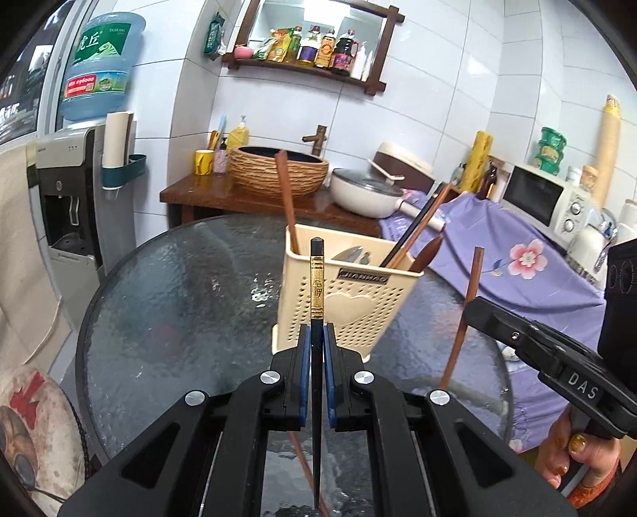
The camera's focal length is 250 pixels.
| viewer distance to the woven basket-style basin at (256, 172) | 74.3 cm |
| viewer distance to the lilac floral cloth at (518, 255) | 67.5 cm |
| viewer distance to the white lidded pan at (366, 191) | 78.2 cm |
| viewer distance to the wooden counter at (207, 191) | 76.4 cm |
